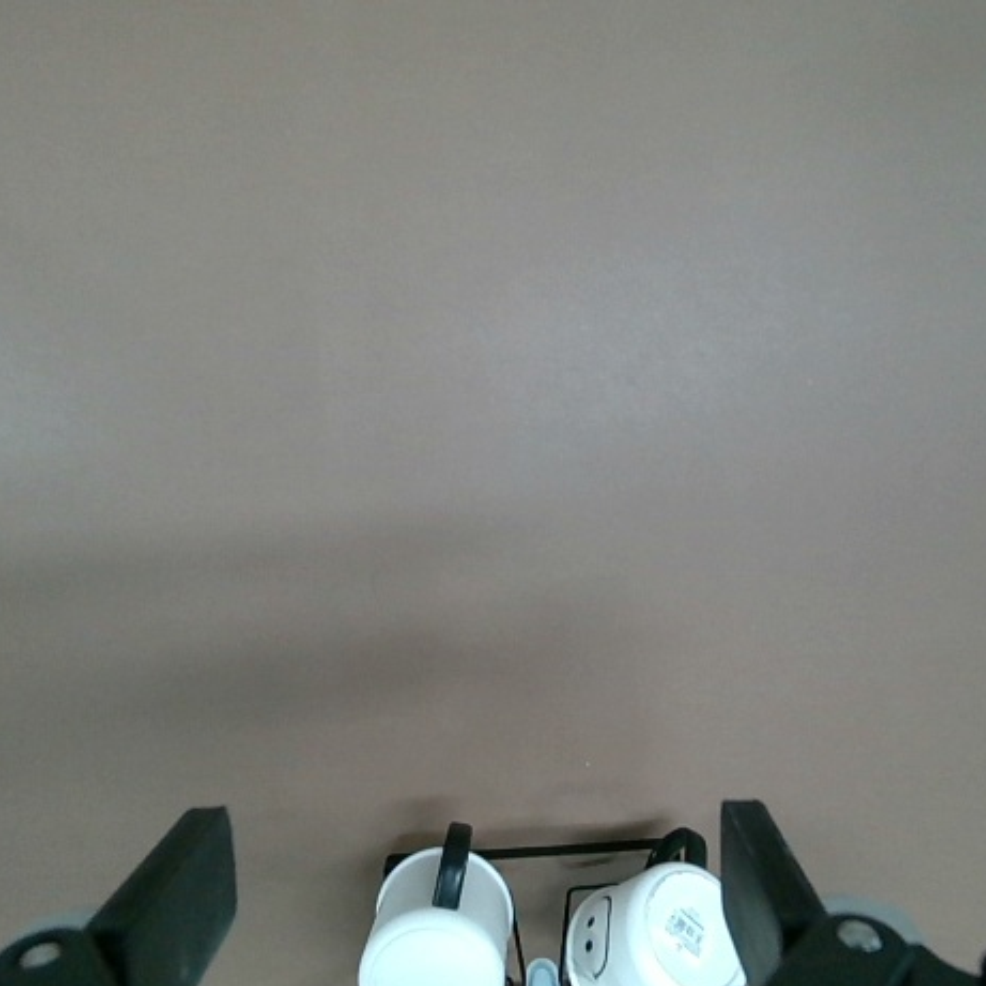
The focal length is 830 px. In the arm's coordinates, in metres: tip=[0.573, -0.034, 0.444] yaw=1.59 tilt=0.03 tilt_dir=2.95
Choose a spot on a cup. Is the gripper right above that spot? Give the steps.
Cup: at (430, 972)
Going straight down, the gripper lands at: (510, 541)
Error right in the image: about -0.047 m
Error up in the image: about -0.230 m
Image right, in the arm's axes = (cos(yaw), sin(yaw)) = (cos(1.59), sin(1.59)) = (-0.019, 1.000)
Image up, in the arm's axes = (-sin(yaw), cos(yaw)) = (-1.000, -0.019)
Move = error right * image right + error up * image up = -0.047 * (-0.019, 1.000) + (-0.230) * (-1.000, -0.019) = (0.231, -0.043) m
New position = tip + move = (0.573, -0.034) + (0.231, -0.043) = (0.804, -0.077) m
Distance to move = sqrt(0.231^2 + (-0.043)^2) = 0.235 m
Lined up (within 0.02 m)? 0.235 >= 0.02, so no
